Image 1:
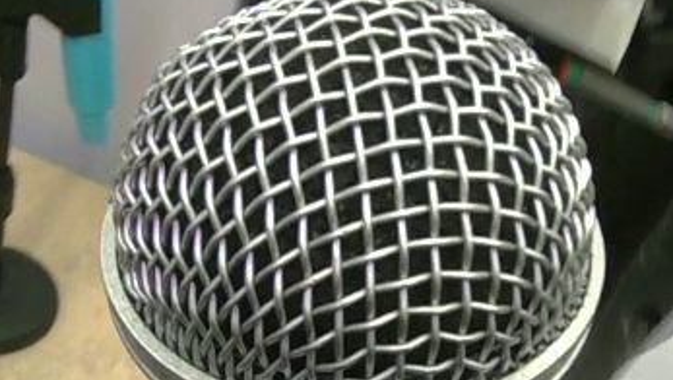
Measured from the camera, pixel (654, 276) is 21.1 cm away.
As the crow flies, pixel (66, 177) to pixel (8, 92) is 28.5 cm.
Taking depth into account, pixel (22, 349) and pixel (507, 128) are 66.9 cm apart.
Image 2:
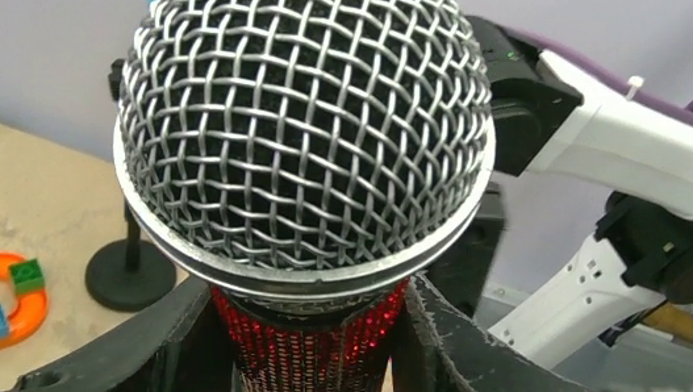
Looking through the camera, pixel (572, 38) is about 63.5 cm away.
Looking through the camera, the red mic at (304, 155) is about 6.6 cm away.
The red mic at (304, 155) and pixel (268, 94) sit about 0.8 cm from each other.
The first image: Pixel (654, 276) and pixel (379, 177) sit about 16.1 cm from each other.
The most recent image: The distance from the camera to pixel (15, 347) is 61.3 cm.
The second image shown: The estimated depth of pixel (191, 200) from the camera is 7.0 cm.
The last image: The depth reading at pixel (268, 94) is 6.4 cm.
